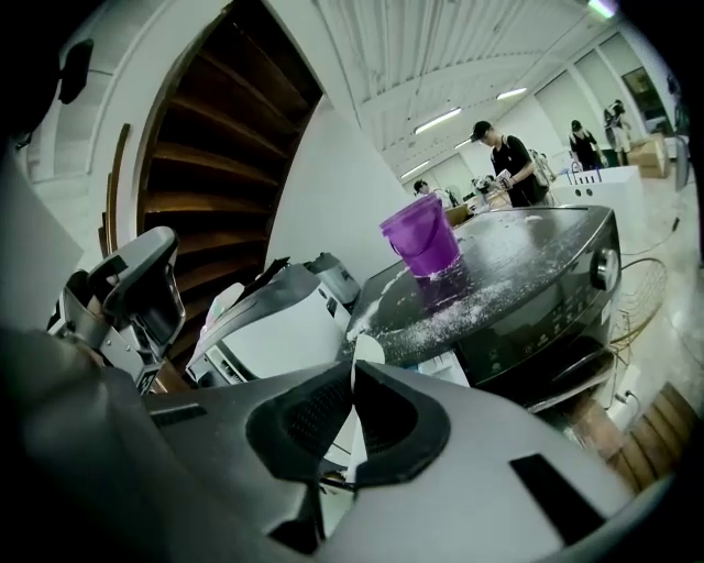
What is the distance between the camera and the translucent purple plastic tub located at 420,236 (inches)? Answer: 13.8 inches.
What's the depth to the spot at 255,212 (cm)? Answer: 132.1 centimetres.
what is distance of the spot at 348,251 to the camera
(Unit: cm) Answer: 175.5 centimetres.
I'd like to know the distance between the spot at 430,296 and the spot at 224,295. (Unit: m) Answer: 0.745 metres.
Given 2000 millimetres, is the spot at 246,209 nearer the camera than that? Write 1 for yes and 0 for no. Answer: 1
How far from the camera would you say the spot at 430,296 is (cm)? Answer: 30.3 centimetres.
